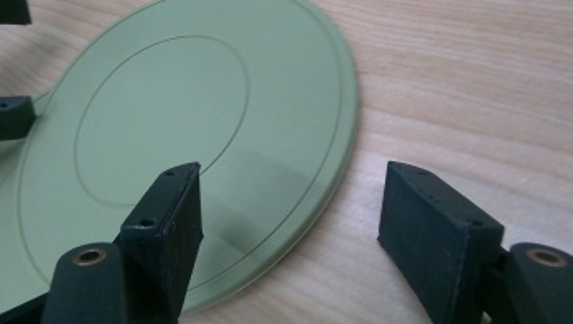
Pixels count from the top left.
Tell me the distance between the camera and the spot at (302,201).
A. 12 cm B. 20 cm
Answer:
A
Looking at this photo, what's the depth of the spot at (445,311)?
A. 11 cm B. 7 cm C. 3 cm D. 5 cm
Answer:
B
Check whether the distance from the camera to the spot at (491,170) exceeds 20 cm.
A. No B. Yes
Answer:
A
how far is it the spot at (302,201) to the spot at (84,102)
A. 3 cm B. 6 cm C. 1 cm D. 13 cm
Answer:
D
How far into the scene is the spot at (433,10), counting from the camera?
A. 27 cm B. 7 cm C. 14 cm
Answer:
C
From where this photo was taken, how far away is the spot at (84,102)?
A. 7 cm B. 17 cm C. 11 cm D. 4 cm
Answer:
B
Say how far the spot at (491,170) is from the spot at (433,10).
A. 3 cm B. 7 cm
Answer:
B
